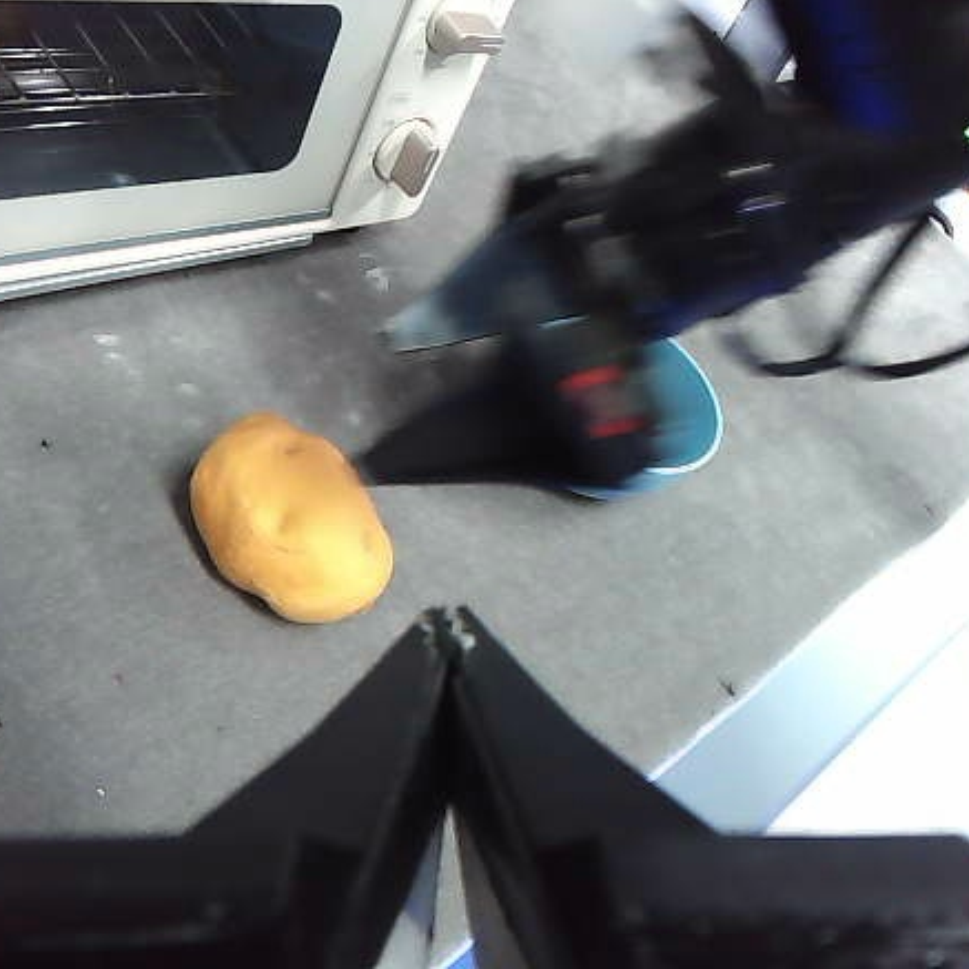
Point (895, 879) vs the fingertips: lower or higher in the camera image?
lower

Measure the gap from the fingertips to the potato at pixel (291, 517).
27.1 cm

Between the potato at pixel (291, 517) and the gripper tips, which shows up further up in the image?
the potato at pixel (291, 517)

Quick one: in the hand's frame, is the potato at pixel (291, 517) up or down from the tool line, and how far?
9.4 cm down

